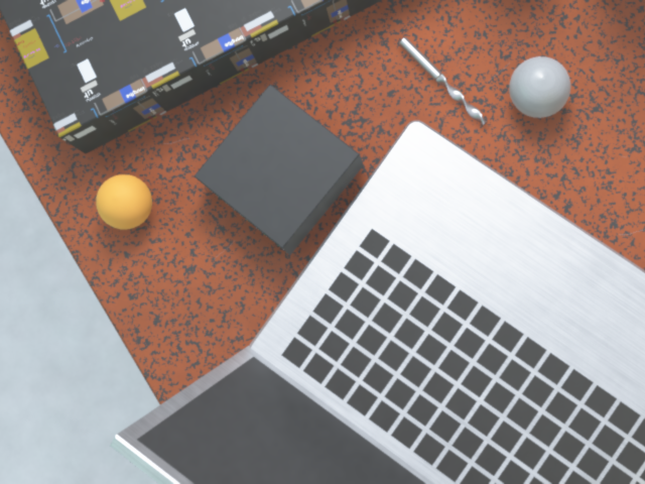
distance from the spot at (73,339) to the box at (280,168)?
That's roughly 96.5 centimeters.
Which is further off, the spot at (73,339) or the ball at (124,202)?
The spot at (73,339), it's more distant.
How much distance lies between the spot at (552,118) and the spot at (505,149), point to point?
About 4.1 centimeters.
